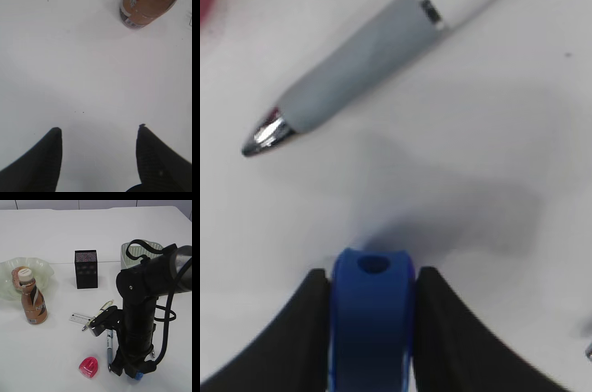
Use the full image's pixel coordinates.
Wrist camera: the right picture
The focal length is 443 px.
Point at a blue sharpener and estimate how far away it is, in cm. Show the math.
Position in the image: (370, 336)
Edges: (329, 334), (412, 338)
Span in the image = √((412 - 329)² + (338 - 334)²) = 83 px
True span ≈ 1.9 cm
Distance = focal length · true span / span in the image = 443 · 1.9 / 83 = 10.1 cm
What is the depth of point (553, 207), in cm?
11.6
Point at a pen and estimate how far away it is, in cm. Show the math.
Position in the image: (364, 56)
Edges: (352, 36), (382, 79)
Span in the image = √((382 - 352)² + (79 - 36)²) = 52 px
True span ≈ 1.1 cm
Distance = focal length · true span / span in the image = 443 · 1.1 / 52 = 9.4 cm
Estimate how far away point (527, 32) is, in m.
0.098
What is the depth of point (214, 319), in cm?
14.8
